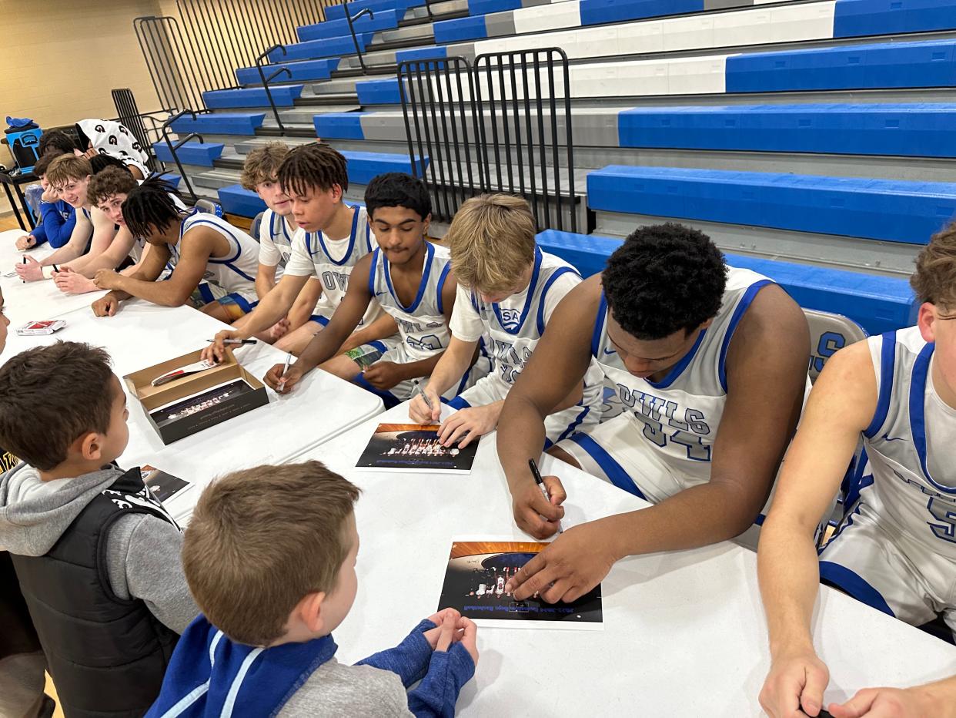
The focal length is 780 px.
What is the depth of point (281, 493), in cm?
98.1
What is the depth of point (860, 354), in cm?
125.1
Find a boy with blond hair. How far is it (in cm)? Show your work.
Pixel: (504, 317)
Edge pixels: (490, 430), (502, 194)
Size in pixels = sqrt((502 - 490)^2 + (430 - 194)^2) = 236 px
Actual size ≈ 55.6 cm
Distance = focal length * actual size / size in pixels = 780 * 55.6 / 236 = 183.8 cm
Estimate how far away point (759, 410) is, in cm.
135.4
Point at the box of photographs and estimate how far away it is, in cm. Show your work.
Pixel: (194, 394)
Edge pixels: (133, 394), (265, 389)
Size in pixels = sqrt((265 - 133)^2 + (394 - 389)^2) = 132 px
Actual size ≈ 31.8 cm
Distance = focal length * actual size / size in pixels = 780 * 31.8 / 132 = 187.9 cm
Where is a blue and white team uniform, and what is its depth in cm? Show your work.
Pixel: (666, 407)
Edge pixels: (616, 485), (750, 271)
Size in pixels = sqrt((750 - 616)^2 + (485 - 271)^2) = 252 px
Actual size ≈ 51.1 cm
Distance = focal length * actual size / size in pixels = 780 * 51.1 / 252 = 158.2 cm
